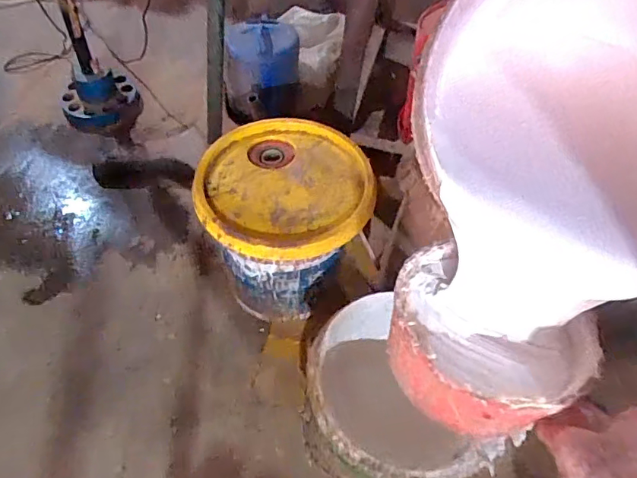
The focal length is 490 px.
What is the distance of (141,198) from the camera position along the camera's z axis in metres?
1.132

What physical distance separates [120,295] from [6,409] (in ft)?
0.911

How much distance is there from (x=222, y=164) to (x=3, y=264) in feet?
1.923

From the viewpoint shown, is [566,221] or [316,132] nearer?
[566,221]

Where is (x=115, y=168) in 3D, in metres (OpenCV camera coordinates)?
(-0.484, -0.169, 1.117)

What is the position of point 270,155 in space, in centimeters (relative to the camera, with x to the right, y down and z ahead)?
(-8.7, -14.9, 85.5)

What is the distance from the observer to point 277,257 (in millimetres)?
725

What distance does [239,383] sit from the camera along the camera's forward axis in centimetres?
93.2

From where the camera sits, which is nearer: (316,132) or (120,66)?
(316,132)

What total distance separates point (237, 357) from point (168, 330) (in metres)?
0.146

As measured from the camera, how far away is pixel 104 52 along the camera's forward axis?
126.8 centimetres

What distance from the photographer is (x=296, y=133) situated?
88.6 centimetres

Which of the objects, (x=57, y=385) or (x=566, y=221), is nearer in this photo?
(x=566, y=221)

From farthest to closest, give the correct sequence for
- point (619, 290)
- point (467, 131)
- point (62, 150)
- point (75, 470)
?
point (62, 150) > point (75, 470) > point (467, 131) > point (619, 290)

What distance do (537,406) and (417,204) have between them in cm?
40.5

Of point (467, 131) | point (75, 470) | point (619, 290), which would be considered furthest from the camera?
point (75, 470)

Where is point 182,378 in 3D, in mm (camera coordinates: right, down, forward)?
(-256, 259, 908)

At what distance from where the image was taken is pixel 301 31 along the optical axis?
1395 millimetres

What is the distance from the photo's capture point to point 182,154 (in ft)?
3.787

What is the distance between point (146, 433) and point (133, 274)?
332 mm

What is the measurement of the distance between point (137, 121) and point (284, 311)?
706mm

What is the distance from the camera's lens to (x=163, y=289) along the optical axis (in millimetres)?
1004

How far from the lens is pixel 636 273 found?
0.398 m
